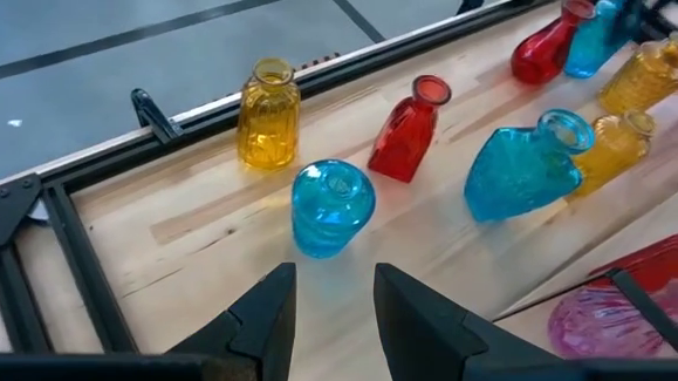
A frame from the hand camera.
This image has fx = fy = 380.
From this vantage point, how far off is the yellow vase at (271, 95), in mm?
I'd estimate 333 millimeters.
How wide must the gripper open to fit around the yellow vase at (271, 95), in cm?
I'd say 5.4 centimeters.
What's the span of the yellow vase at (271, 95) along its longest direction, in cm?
around 10.7 centimeters
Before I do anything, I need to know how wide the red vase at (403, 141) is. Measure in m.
0.045 meters, roughly.
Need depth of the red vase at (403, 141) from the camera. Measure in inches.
15.0 inches from the camera.
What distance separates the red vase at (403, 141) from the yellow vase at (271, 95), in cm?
Estimated: 14.1 centimeters.
